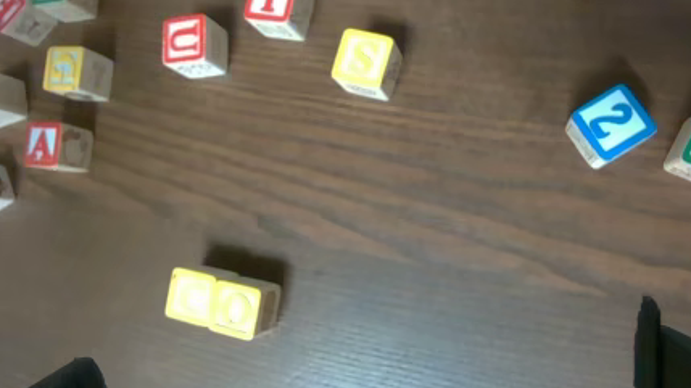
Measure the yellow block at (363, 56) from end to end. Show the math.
Real span: about 3.0 cm
Edge pixels: (355, 84), (370, 33)
Span in pixels = sqrt((370 - 355)^2 + (84 - 33)^2) = 53 px
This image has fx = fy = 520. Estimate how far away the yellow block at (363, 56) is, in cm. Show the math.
Depth = focal length * real span / span in pixels = 520 * 3.0 / 53 = 29.4 cm
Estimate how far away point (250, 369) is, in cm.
32.9
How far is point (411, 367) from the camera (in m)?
0.30
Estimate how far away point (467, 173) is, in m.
0.30
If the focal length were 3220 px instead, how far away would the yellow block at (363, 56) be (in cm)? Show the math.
Depth = focal length * real span / span in pixels = 3220 * 3.0 / 53 = 182.3 cm
